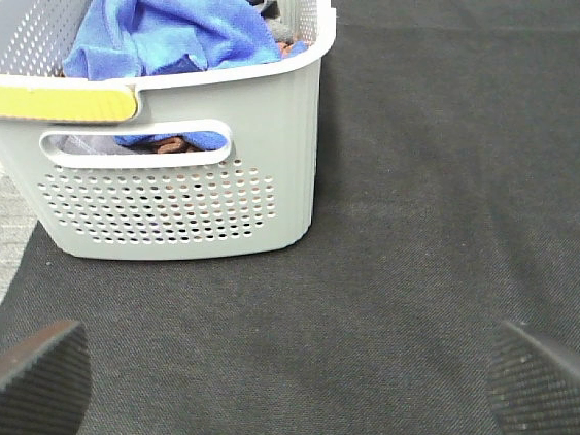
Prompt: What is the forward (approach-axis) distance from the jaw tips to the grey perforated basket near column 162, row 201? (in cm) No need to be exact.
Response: Roughly 25 cm.

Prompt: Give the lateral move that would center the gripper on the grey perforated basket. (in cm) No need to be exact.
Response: 9 cm left.

